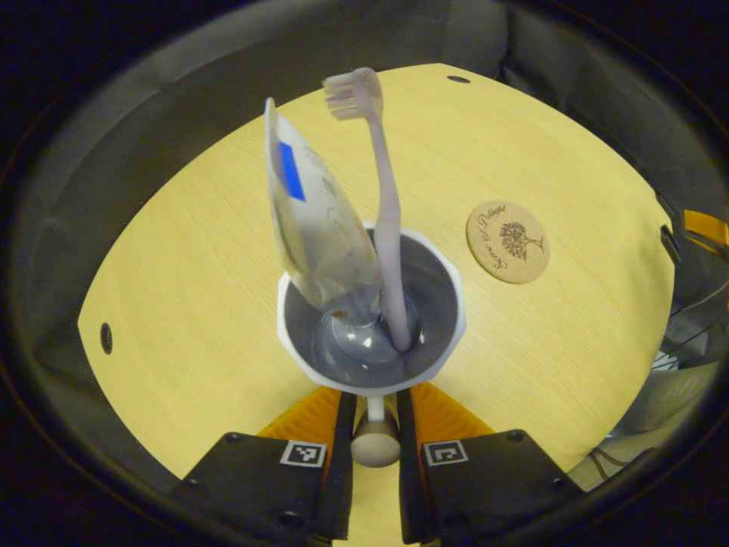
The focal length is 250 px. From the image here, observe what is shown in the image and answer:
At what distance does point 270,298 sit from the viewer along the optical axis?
7.65 inches

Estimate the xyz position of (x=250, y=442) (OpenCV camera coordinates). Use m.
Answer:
(-0.042, 0.069, 0.060)

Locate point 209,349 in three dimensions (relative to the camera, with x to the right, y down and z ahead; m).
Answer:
(-0.145, 0.079, 0.183)

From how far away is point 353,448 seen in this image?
0.240 feet

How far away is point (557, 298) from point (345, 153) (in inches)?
10.99

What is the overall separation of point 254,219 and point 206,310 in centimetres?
11.1

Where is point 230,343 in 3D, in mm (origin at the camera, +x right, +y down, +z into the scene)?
(-119, 70, 184)

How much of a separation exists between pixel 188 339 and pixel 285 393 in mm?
116

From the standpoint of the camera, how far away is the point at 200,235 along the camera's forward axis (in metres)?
0.217

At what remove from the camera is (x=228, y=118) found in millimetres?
292

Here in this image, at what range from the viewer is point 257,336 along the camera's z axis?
0.185 m

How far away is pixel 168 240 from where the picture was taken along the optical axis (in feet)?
0.719

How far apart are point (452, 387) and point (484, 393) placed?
0.032 metres

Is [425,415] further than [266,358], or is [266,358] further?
[266,358]

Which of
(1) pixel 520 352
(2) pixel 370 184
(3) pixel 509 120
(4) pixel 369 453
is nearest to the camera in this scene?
(4) pixel 369 453

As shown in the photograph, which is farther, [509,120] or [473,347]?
[509,120]

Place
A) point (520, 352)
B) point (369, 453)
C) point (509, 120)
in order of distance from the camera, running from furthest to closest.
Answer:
point (509, 120) → point (520, 352) → point (369, 453)

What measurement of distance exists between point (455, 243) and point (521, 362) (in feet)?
0.442

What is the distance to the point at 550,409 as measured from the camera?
14.7 centimetres

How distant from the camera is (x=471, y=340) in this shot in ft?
0.581

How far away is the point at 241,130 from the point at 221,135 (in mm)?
85

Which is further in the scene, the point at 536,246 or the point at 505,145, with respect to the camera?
the point at 505,145

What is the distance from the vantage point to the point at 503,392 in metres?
0.160
